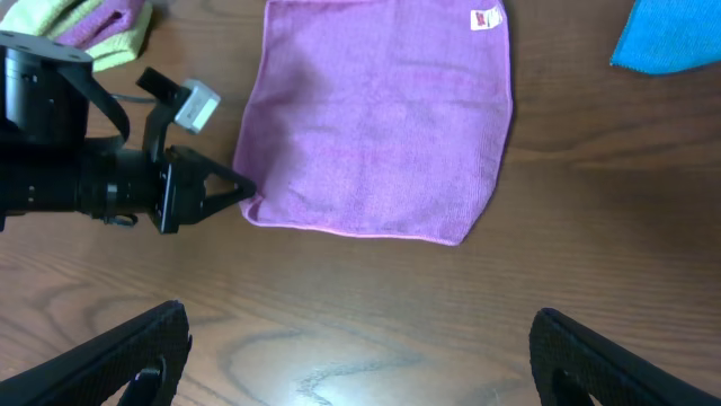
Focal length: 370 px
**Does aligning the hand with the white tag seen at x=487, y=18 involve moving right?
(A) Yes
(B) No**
A

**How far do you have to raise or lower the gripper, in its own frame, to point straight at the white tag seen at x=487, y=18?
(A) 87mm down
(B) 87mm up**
B

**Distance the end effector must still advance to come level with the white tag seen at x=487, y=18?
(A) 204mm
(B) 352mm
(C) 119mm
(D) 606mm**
B

